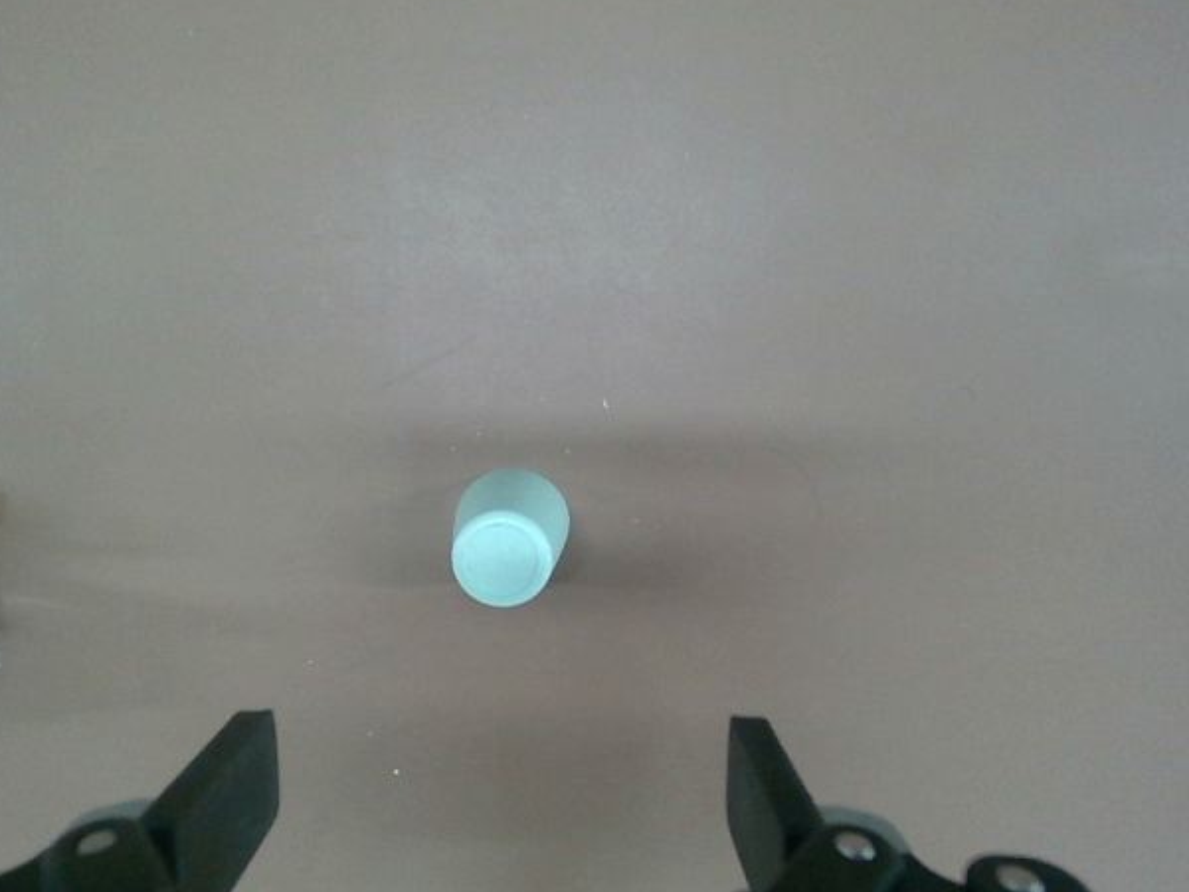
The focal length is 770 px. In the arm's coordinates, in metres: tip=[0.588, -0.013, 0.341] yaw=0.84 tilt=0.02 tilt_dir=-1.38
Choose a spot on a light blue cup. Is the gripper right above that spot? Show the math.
Light blue cup: pixel (509, 517)
Spot straight below the gripper: (546, 476)
Error right in the picture ≈ -0.020 m
Error up in the picture ≈ -0.010 m
Picture right, in the arm's axes = (cos(yaw), sin(yaw)) = (cos(0.84), sin(0.84)) = (0.667, 0.745)
Picture up, in the arm's axes = (-sin(yaw), cos(yaw)) = (-0.745, 0.667)
Move = error right × picture right + error up × picture up = -0.020 × (0.667, 0.745) + (-0.010) × (-0.745, 0.667) = (-0.006, -0.022) m
Target = tip + move = (0.588, -0.013) + (-0.006, -0.022) = (0.582, -0.035) m
Length of the move = √((-0.006)² + (-0.022)²) = 0.023 m
Lined up (within 0.02 m)? 0.023 ≥ 0.02, so no
